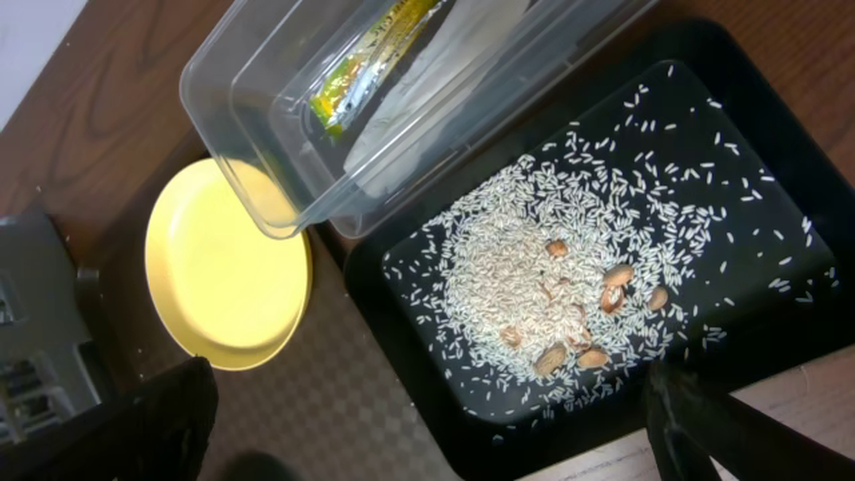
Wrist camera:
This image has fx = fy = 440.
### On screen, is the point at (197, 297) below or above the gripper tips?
In the photo, the point at (197, 297) is above the gripper tips.

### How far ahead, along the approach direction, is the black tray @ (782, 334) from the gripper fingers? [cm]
Still 13.1 cm.

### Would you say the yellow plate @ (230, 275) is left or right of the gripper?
The yellow plate @ (230, 275)? left.

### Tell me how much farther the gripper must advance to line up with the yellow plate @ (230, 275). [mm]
I'd say 272 mm.

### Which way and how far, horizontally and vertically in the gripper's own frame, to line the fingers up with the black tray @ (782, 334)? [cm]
Go 20.5 cm right and 8.1 cm down.

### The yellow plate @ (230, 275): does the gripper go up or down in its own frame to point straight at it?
The gripper should go down.

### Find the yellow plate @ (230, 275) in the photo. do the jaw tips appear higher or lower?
In the photo, the jaw tips appear lower than the yellow plate @ (230, 275).

